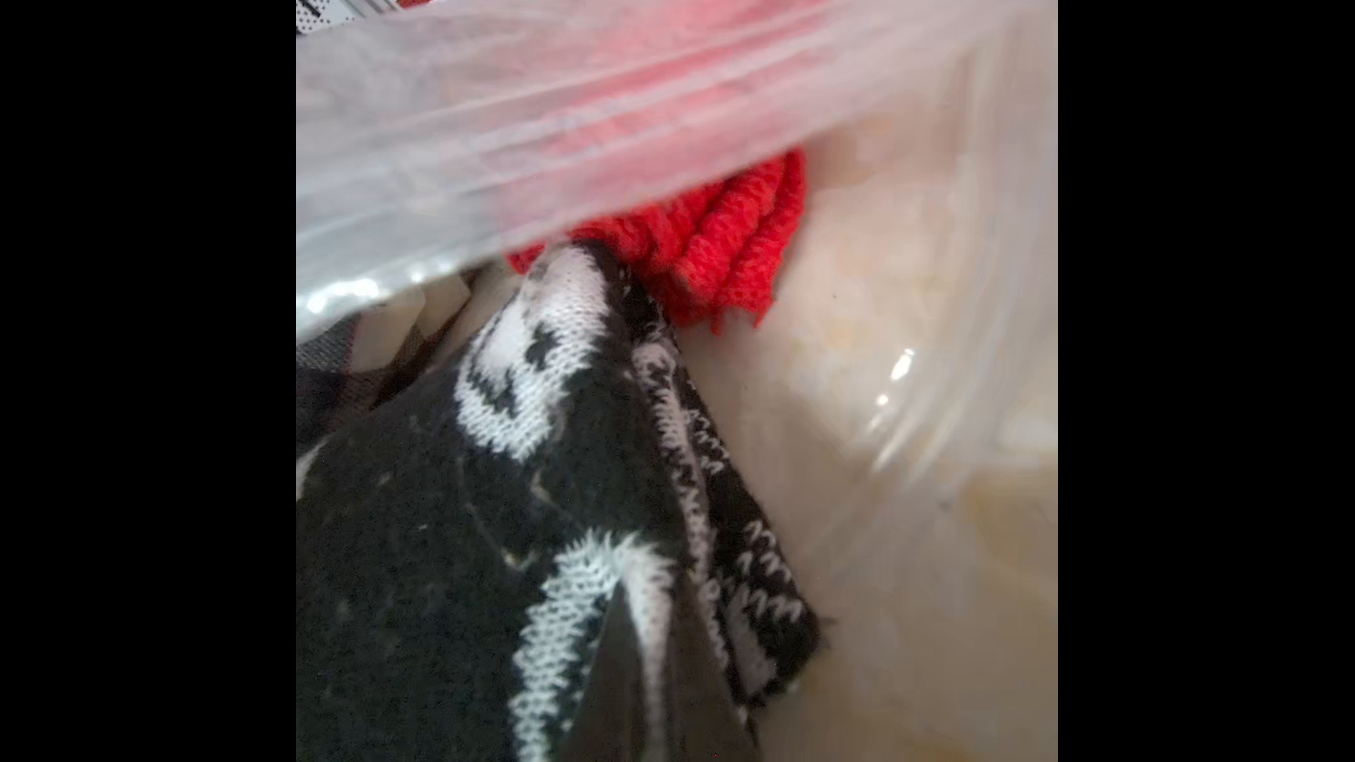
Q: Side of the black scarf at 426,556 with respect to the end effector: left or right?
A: I'm going with left.
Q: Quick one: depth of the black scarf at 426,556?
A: 11.6 centimetres.
